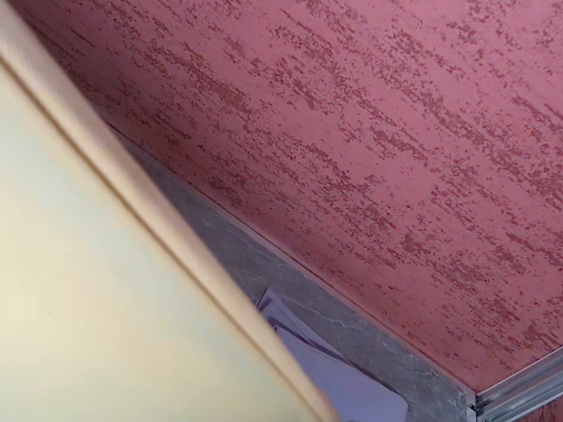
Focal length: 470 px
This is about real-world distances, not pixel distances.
The distance from pixel [160, 101] to pixel [349, 259] is 292 millimetres.
In camera coordinates, pixel [341, 207] has a depth of 564 millimetres.
Pixel [388, 103] is at a depth of 473 millimetres.
The distance between the lens and pixel [349, 259] is 604 millimetres.
In the depth comparison of pixel [86, 340] and pixel [334, 181], the closer one is pixel [86, 340].
Pixel [485, 191] is at a depth of 494 millimetres.
From where the picture was taken, pixel [160, 101] is about 565 millimetres away.
